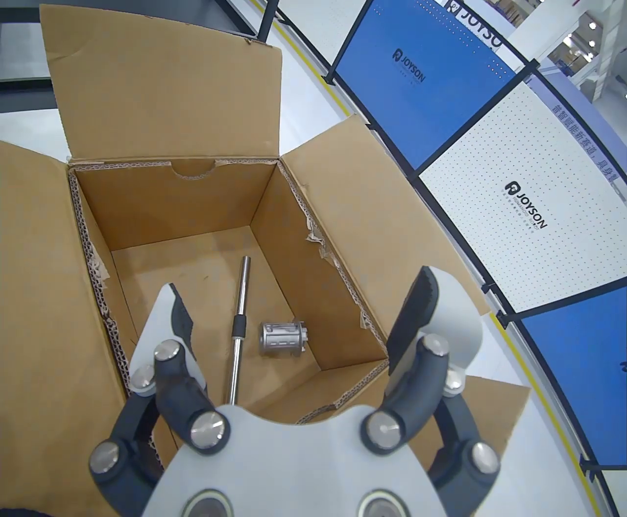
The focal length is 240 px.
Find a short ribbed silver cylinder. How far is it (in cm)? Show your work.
Location: (283, 340)
Opposite edges: (259, 339), (307, 339)
Size in the image = 307 − 259 = 48 px
True size ≈ 6.9 cm
Depth = focal length × true size ÷ size in the image = 240 × 6.9 ÷ 48 = 34.5 cm
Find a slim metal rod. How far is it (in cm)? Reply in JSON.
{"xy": [239, 319], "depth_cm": 33.2}
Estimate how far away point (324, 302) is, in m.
0.325
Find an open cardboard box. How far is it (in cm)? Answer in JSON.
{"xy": [161, 205], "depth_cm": 28.7}
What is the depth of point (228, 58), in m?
0.233
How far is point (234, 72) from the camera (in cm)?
24.2
